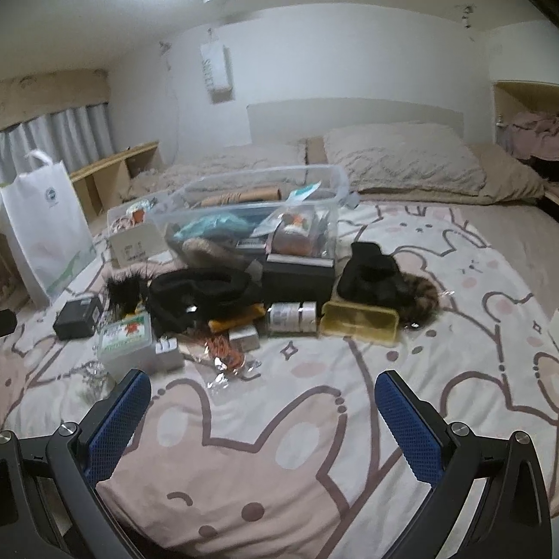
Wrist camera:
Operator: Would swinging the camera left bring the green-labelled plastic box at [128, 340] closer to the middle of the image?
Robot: yes
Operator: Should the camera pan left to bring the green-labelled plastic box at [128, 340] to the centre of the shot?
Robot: yes
